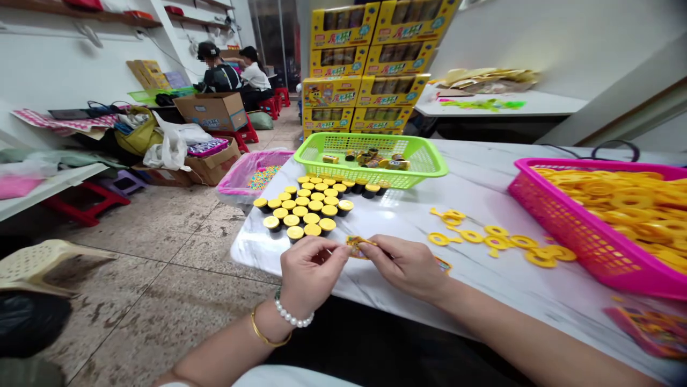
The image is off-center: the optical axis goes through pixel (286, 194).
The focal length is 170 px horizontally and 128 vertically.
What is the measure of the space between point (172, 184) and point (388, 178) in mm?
1867

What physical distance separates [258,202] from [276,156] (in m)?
0.426

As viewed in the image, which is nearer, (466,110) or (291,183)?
(291,183)

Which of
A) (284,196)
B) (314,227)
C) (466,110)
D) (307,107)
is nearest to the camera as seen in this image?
(314,227)

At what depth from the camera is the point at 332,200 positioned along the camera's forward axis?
1.198 ft

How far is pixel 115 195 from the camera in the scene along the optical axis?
1490 mm

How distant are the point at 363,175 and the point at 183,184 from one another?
5.684ft

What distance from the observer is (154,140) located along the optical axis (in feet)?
4.673

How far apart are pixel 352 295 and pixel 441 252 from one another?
0.641 ft

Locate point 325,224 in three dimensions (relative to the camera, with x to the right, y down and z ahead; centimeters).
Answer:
(7.4, 7.6, 31.5)

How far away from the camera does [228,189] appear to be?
1.769ft

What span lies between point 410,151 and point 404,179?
0.199 metres

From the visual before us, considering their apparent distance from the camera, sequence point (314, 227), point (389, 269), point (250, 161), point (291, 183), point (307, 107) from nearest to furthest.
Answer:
point (389, 269) → point (314, 227) → point (291, 183) → point (307, 107) → point (250, 161)

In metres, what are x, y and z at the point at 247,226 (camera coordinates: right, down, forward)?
(-0.088, 0.098, 0.377)

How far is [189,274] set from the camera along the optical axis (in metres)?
0.988

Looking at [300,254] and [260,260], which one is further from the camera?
[260,260]

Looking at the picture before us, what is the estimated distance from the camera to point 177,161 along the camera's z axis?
1.175 m

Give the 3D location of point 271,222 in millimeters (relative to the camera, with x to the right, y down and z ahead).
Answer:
(-30, 76, 334)

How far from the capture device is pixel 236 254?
326mm

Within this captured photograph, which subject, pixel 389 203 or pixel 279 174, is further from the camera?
pixel 279 174

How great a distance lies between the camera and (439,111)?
2.880ft

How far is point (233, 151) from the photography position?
1.527 metres

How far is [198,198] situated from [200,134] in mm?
758
